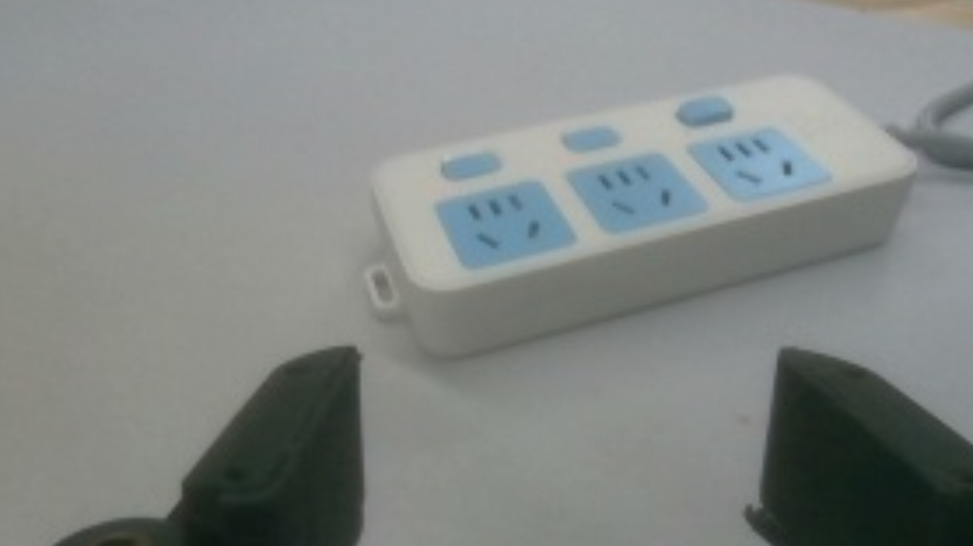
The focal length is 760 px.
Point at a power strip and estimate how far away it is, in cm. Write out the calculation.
Location: (642, 208)
Endpoints: (367, 270), (903, 150)
Apparent size = √((903 - 367)² + (270 - 150)²) = 549 px
Actual size ≈ 17.6 cm
Depth = focal length · actual size / apparent size = 760 · 17.6 / 549 = 24.4 cm
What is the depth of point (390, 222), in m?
0.23
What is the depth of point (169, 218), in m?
0.28
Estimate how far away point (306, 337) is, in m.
0.23
